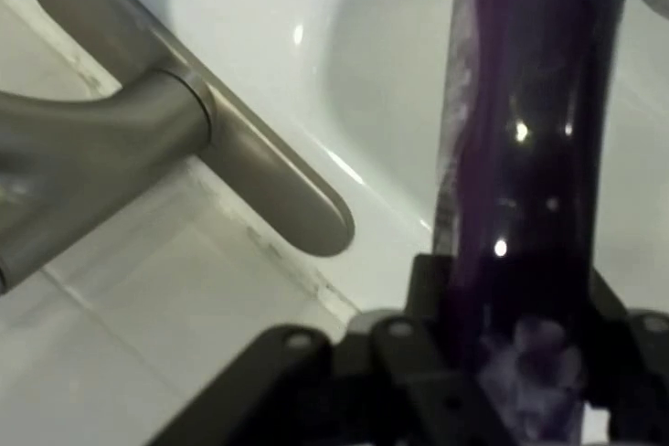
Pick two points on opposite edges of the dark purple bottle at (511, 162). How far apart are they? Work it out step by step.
Physical size: about 3.3 cm
Endpoints: (442, 158), (599, 169)
Size in the image = sqrt((599 - 442)^2 + (169 - 158)^2) = 157 px
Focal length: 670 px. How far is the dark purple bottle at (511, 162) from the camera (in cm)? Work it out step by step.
Distance from the camera = focal length * physical size / size in the image = 670 * 3.3 / 157 = 14.1 cm
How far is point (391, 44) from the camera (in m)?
0.34
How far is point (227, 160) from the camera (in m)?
0.43
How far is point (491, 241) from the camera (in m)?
0.14
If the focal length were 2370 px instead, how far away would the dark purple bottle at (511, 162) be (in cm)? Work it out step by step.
Distance from the camera = focal length * physical size / size in the image = 2370 * 3.3 / 157 = 49.8 cm
